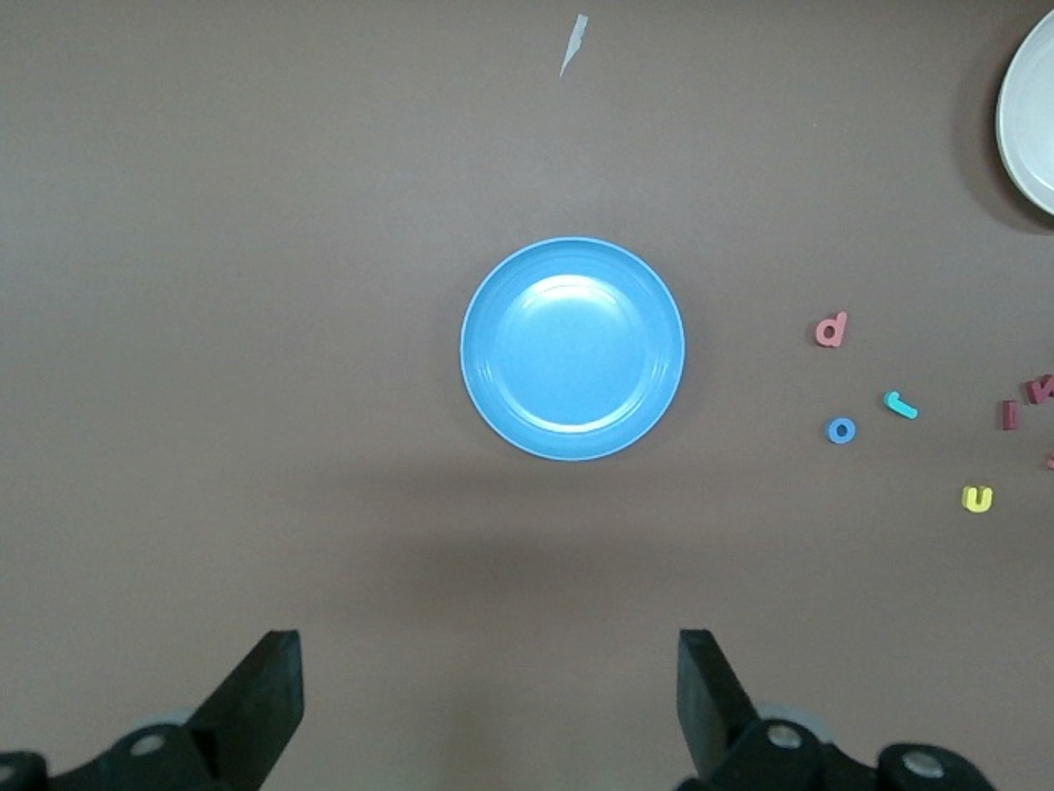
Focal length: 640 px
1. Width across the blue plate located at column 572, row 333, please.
It's about 19.6 cm across.
